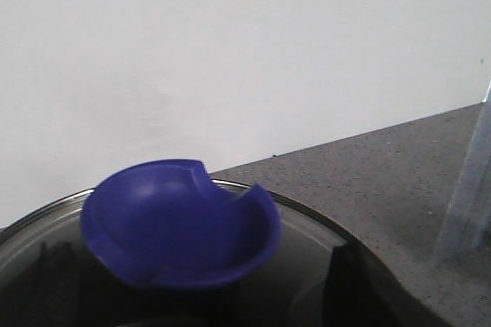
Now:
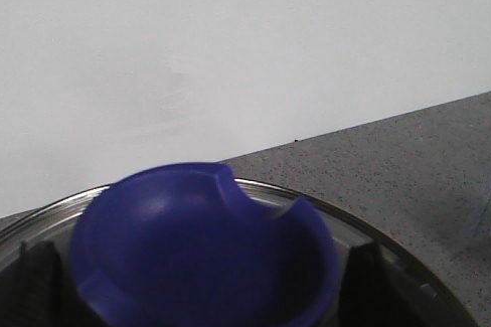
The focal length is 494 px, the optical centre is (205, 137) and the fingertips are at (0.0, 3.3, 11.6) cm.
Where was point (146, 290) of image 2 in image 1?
[138, 250]
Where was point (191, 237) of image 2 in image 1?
[172, 215]
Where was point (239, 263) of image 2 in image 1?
[209, 232]
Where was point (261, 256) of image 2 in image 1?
[225, 226]
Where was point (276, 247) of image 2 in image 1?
[237, 219]
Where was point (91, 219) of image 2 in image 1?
[95, 200]
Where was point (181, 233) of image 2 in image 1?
[165, 212]
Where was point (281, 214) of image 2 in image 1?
[240, 196]
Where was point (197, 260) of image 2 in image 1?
[177, 231]
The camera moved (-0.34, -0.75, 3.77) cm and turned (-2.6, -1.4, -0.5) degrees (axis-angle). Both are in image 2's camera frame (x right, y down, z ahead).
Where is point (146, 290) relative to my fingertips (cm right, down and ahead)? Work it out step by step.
Match in image 1: (138, 250)
Lens distortion: small
With the camera's turn undone = (138, 250) rotated by (2.6, 1.4, 0.5) degrees = (150, 226)
Shift in y = 226 - 290 = -64 px
Pixels from centre = 226 - 137 = 89 px
Depth = (focal length * move down - pixels from centre * move ahead) / shift = (494 * (-0.75) - 89 * 3.77) / (-64) = (-370.5 - 335.53) / (-64) = -706.03 / (-64) = 11.0 cm
Right of the camera = (x - centre x) * depth / focal length = (146 - 205) * 11.0 / 494 = -1.3 cm
Down from the camera = (y - centre y) * depth / focal length = (290 - 137) * 11.0 / 494 = 3.4 cm
From the fingertips = (right, down, depth) - fingertips = (-1.3, 3.4, 11.0) - (0.0, 3.3, 11.6) = (-1.3, 0.1, -0.6) cm
Between the fingers? yes
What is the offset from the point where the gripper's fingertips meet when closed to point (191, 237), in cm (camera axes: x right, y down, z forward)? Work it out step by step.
Match in image 1: (172, 215)
Lens distortion: small
With the camera's turn undone = (172, 215) rotated by (2.6, 1.4, 0.5) degrees = (184, 192)
Shift in y = 192 - 237 = -45 px
Pixels from centre = 192 - 137 = 55 px
Depth = (focal length * move down - pixels from centre * move ahead) / shift = (494 * (-0.75) - 55 * 3.77) / (-45) = (-370.5 - 207.35) / (-45) = -577.85 / (-45) = 12.8 cm
Right of the camera = (x - centre x) * depth / focal length = (191 - 205) * 12.8 / 494 = -0.4 cm
Down from the camera = (y - centre y) * depth / focal length = (237 - 137) * 12.8 / 494 = 2.6 cm
From the fingertips = (right, down, depth) - fingertips = (-0.4, 2.6, 12.8) - (0.0, 3.3, 11.6) = (-0.4, -0.7, 1.2) cm
Between the fingers? maybe
